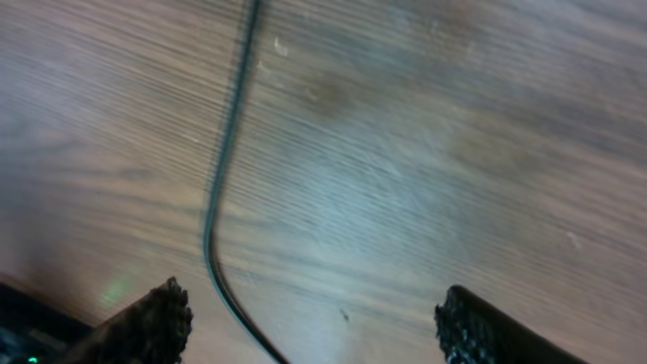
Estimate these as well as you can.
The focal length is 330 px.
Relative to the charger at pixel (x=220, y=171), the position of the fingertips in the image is lower.
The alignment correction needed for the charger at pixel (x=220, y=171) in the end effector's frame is 2 inches to the left and 0 inches up.
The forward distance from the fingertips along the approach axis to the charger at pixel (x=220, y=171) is 3 inches.
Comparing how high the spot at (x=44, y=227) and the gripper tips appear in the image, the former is higher.
